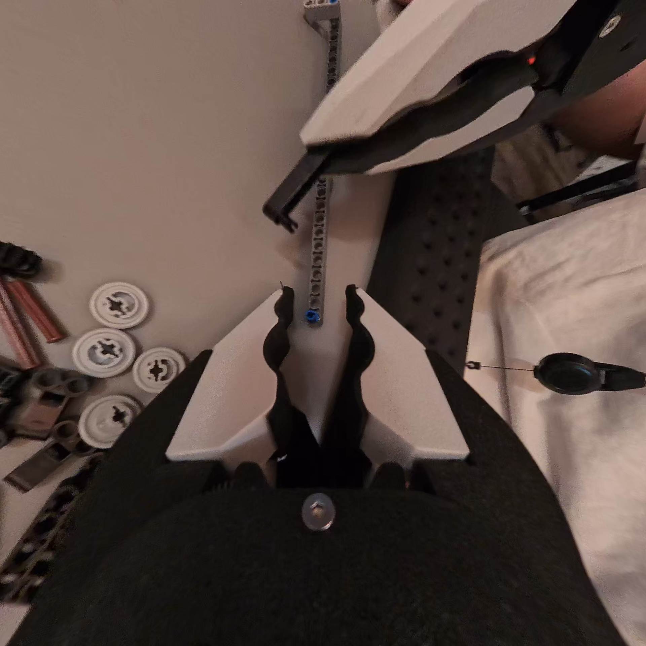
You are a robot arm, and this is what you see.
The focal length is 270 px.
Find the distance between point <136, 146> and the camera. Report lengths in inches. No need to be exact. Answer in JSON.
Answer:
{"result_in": 5}
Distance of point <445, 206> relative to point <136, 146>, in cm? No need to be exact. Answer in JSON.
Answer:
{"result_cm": 20}
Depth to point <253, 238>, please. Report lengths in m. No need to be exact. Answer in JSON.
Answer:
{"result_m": 0.15}
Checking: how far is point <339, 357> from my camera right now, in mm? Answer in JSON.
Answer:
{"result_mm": 169}
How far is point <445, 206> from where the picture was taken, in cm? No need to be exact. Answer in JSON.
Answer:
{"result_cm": 21}
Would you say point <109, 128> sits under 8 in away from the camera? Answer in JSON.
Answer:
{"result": true}
